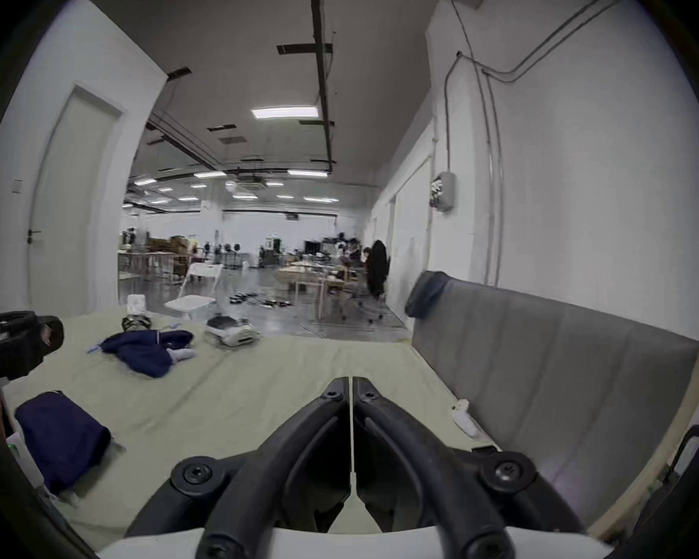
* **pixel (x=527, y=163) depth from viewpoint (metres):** 1.40
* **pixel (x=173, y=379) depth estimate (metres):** 0.51
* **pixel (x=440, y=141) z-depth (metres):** 2.25
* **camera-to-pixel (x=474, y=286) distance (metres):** 0.64
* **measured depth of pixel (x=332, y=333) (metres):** 2.59
